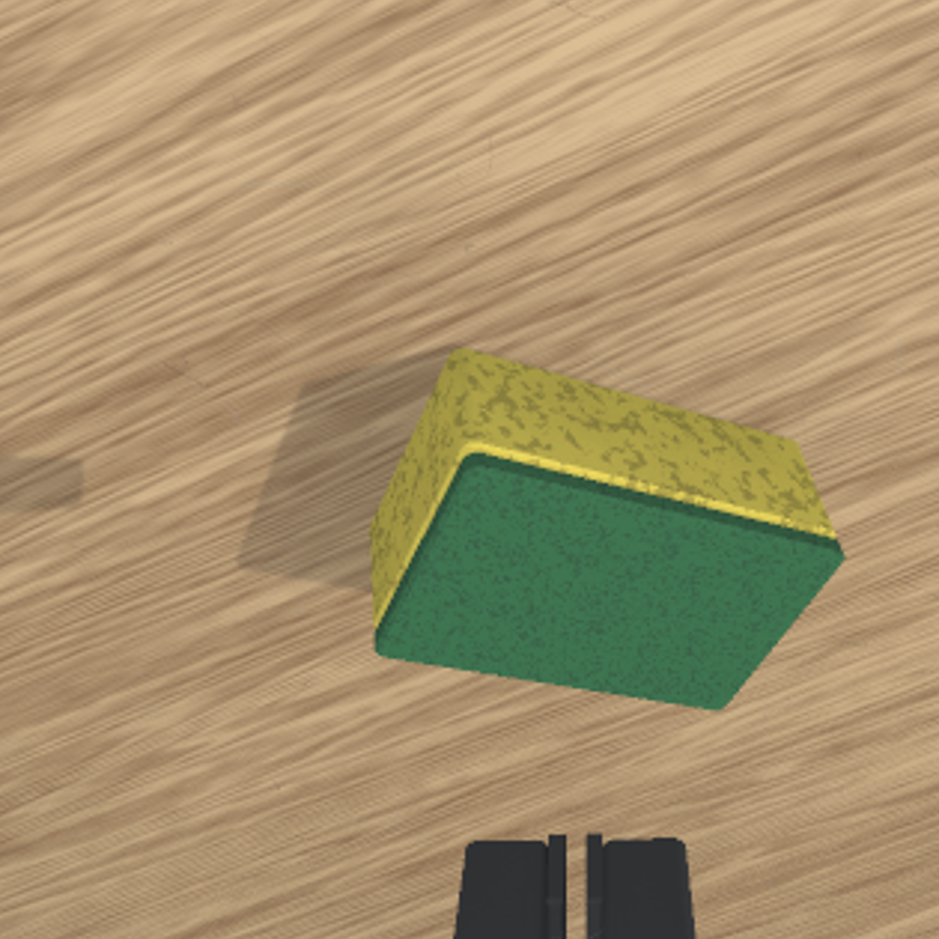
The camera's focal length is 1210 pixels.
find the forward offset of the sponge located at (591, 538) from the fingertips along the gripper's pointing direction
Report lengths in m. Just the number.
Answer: 0.084
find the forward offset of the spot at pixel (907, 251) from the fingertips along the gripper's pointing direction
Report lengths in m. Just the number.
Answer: 0.120
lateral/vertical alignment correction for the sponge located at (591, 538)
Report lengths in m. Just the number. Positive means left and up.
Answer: (-0.003, +0.013)
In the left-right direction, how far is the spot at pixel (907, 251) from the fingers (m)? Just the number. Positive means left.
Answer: -0.072
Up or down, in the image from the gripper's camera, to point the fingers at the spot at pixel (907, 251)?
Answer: up
